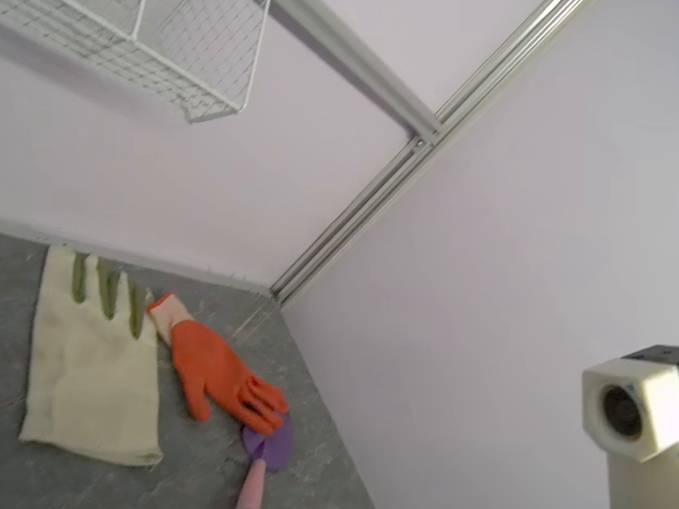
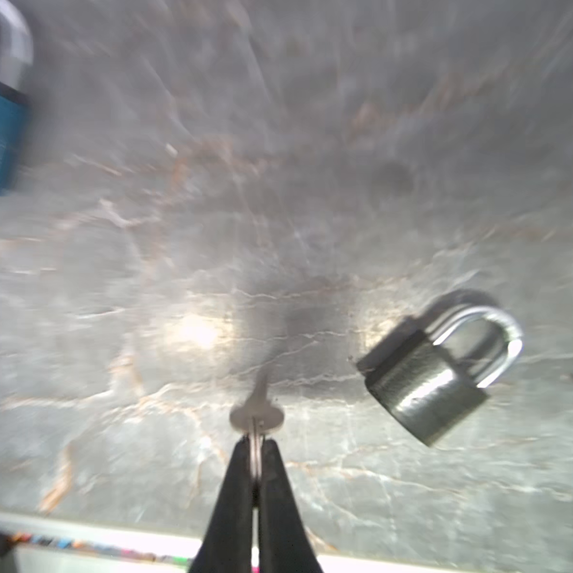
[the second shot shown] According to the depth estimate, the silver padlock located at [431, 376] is 4.4 inches from the camera.
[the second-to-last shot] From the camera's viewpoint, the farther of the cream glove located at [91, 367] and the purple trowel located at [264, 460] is the purple trowel.
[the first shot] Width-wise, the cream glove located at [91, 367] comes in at 4.9 inches.
